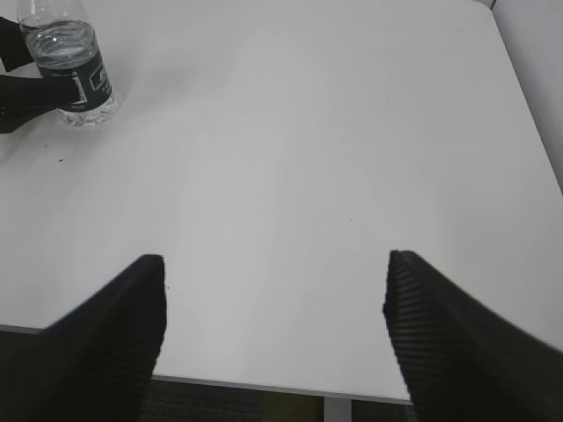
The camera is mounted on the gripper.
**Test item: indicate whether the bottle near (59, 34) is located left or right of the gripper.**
Confirmed: left.

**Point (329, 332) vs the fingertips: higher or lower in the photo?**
In the photo, point (329, 332) appears lower than the fingertips.

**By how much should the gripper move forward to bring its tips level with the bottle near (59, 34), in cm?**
The bottle near (59, 34) is 30.3 cm ahead.

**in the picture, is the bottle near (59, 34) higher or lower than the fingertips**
The bottle near (59, 34) is higher in the picture.

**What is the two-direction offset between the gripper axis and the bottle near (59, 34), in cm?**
Move 18.3 cm left and 4.4 cm up.

